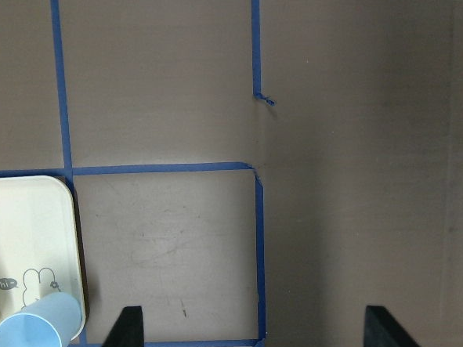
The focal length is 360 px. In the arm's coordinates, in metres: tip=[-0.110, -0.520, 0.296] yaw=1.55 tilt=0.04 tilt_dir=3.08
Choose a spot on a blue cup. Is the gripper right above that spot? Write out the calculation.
Blue cup: pixel (33, 337)
Spot straight below the gripper: (240, 210)
Offset right in the image ≈ -0.263 m
Offset up in the image ≈ -0.153 m
Image right, in the arm's axes = (cos(yaw), sin(yaw)) = (cos(1.55), sin(1.55)) = (0.021, 1.000)
Image up, in the arm's axes = (-sin(yaw), cos(yaw)) = (-1.000, 0.021)
Move = offset right * image right + offset up * image up = -0.263 * (0.021, 1.000) + (-0.153) * (-1.000, 0.021) = (0.147, -0.266) m
Goal = tip + move = (-0.110, -0.520) + (0.147, -0.266) = (0.037, -0.786) m
Length of the move = sqrt(0.147^2 + (-0.266)^2) = 0.304 m
Lined up (within 0.02 m)? 0.304 >= 0.02, so no
